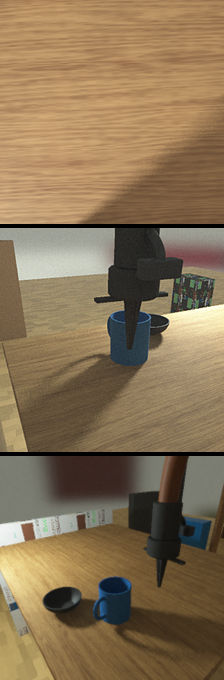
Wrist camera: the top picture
If you measured straight from the spot at pixel (191, 22) to the spot at pixel (42, 118) with a ruler, what would you get? 15.1 centimetres
Find the distance between the spot at pixel (128, 141) and the camera. 20.7 centimetres
The spot at pixel (128, 141) and the spot at pixel (40, 4): distance? 13.8 centimetres
What's the distance between the spot at pixel (69, 117) and the spot at pixel (47, 96)? 2.6 centimetres
